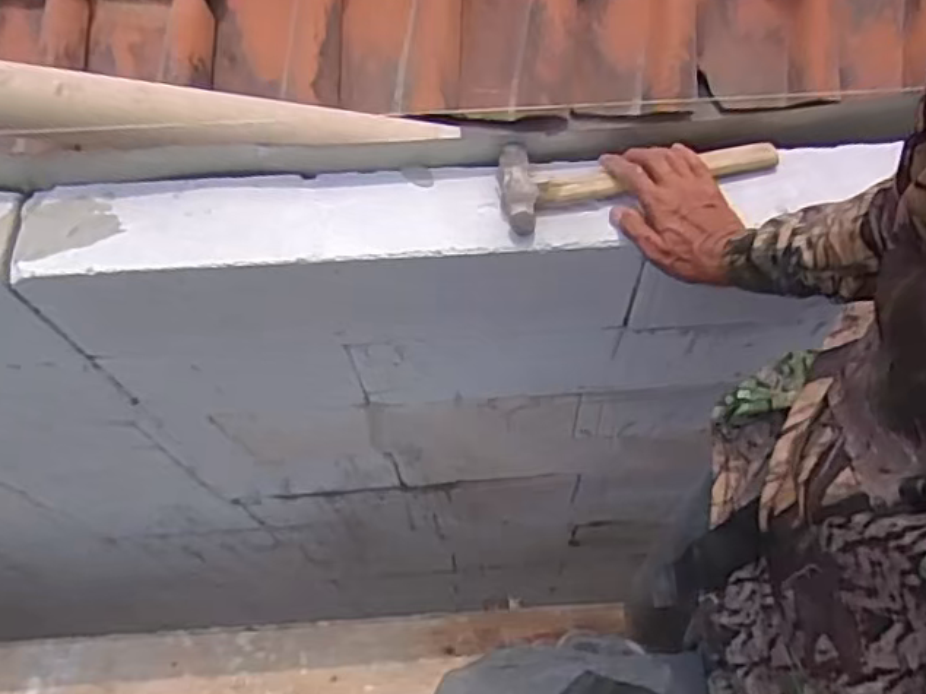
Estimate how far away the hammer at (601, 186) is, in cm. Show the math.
Opposite edges: (497, 174), (775, 168)
Physical size parallel to the image plane ≈ 27.2 cm
Size in the image = √((775 − 497)² + (174 − 168)²) = 278 px
Focal length ≈ 820 px
Depth = focal length × physical size / size in the image = 820 × 27.2 / 278 = 80.2 cm
